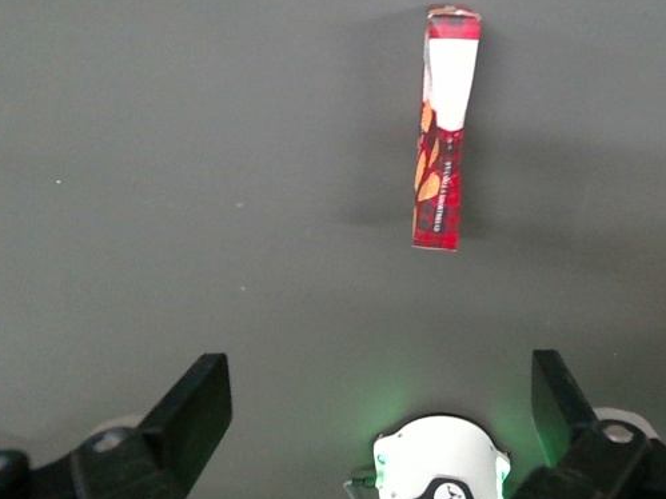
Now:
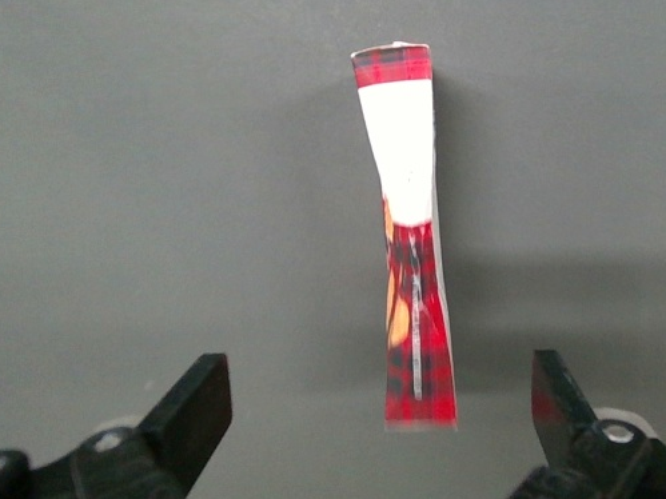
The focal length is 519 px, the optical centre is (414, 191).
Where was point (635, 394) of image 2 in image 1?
[567, 250]
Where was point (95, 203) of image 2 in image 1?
[212, 74]
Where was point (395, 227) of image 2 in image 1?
[435, 127]
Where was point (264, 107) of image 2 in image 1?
[346, 22]
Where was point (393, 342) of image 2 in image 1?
[425, 197]
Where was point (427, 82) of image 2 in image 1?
[476, 41]
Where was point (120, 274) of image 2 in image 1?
[227, 128]
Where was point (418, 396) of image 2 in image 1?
[436, 231]
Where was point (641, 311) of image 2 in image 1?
[582, 199]
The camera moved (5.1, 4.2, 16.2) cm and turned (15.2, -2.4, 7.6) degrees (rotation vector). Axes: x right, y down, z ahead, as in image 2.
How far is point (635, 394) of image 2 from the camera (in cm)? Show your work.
Same point in image 1: (567, 250)
Lens distortion: small
With the camera's turn undone = (567, 250) rotated by (-15.2, 2.4, -7.6) degrees = (618, 374)
Disparity in y = 374 - 394 = -20 px
Pixels from centre = 374 - 191 = 183 px
Depth = (focal length · move down - pixels from centre · move ahead) / disparity = (519 · 4.2 - 183 · 16.2) / (-20) = (2179.8 - 2964.6) / (-20) = -784.8 / (-20) = 39.2 cm
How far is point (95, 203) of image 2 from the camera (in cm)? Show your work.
Same point in image 1: (212, 74)
Lens distortion: small
With the camera's turn undone = (212, 74) rotated by (-15.2, 2.4, -7.6) degrees = (236, 239)
Disparity in x = 236 - 95 = 141 px
Pixels from centre = 236 - 414 = -178 px
Depth = (focal length · move right - pixels from centre · move ahead) / disparity = (519 · 5.1 - (-178) · 16.2) / 141 = (2646.9 - (-2883.6)) / 141 = 5530.5 / 141 = 39.2 cm
